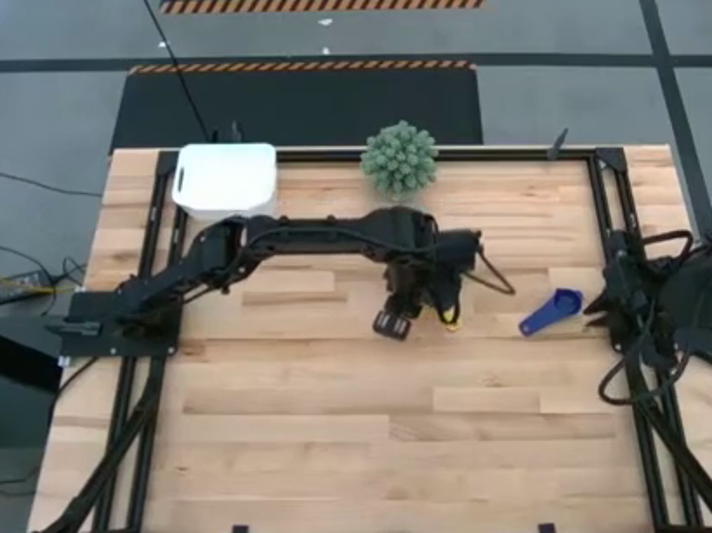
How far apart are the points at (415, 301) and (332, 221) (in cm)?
21.3
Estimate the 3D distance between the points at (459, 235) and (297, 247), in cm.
22.8
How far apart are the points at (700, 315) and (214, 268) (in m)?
0.581
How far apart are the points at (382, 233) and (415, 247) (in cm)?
4.8
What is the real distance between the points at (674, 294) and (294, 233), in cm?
45.1
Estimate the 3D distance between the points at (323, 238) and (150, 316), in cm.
37.5
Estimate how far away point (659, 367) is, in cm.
64.2
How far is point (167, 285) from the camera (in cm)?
83.1
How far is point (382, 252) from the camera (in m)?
0.734
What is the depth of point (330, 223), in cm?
74.0
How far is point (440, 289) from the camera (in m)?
0.857
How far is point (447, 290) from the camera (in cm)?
85.8
